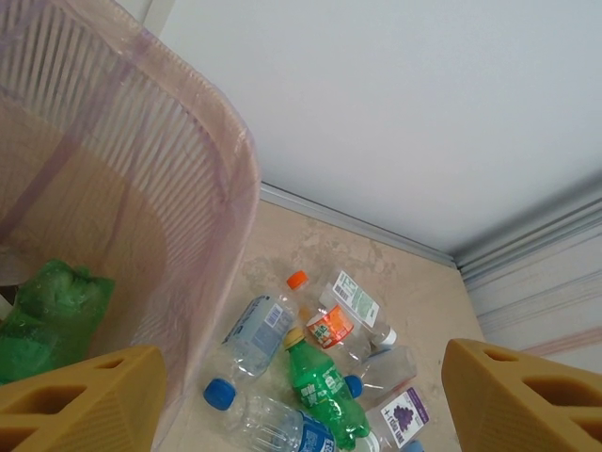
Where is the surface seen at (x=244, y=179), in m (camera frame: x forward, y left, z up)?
(0.196, 0.028, 0.024)

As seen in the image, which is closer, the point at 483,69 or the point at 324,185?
the point at 483,69

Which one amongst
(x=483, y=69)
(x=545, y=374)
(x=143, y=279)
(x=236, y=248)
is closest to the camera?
(x=545, y=374)

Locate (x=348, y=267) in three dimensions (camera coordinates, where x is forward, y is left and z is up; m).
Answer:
(0.695, -0.097, -0.084)

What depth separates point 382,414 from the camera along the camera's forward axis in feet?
1.679

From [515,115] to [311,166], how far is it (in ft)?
1.272

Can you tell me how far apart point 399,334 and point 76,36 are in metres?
0.657

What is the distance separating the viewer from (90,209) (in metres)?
0.293

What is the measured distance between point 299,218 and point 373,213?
0.875ft

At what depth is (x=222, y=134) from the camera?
210 mm

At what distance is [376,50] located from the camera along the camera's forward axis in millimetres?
539

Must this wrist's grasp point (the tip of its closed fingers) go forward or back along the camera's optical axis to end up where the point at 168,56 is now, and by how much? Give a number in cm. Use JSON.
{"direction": "forward", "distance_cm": 11.1}

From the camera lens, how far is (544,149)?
0.749 metres

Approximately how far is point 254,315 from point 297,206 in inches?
11.47

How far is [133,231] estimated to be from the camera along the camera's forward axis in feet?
0.929

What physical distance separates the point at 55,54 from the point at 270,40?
14.03 inches

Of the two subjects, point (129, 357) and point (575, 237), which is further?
point (575, 237)

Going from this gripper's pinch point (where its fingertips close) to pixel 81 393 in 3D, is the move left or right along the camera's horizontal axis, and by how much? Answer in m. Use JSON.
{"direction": "left", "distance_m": 0.042}

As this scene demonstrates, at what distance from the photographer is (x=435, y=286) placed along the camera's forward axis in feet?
2.818

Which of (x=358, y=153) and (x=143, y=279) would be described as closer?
(x=143, y=279)

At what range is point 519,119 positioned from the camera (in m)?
0.677

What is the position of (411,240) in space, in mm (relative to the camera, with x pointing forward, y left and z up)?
(919, -286, -43)

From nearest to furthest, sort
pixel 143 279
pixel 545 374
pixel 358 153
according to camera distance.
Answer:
pixel 545 374
pixel 143 279
pixel 358 153

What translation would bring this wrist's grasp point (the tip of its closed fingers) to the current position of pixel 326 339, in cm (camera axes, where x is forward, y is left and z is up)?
(42.9, -4.2, -13.1)

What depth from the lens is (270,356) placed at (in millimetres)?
440

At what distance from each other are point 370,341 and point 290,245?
20.7cm

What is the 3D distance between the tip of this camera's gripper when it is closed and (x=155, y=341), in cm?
11.2
